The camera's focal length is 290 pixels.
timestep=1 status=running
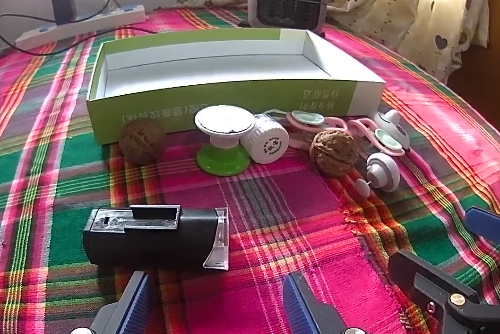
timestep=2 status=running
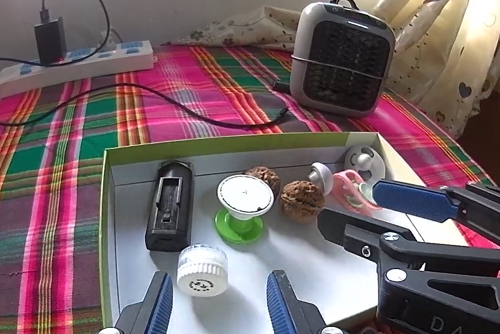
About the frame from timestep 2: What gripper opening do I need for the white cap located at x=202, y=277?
Approx. 2.6 centimeters.
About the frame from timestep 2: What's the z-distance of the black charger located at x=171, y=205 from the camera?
Approx. 17.8 centimeters.
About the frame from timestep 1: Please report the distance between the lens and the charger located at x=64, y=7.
Approx. 38.7 centimeters.
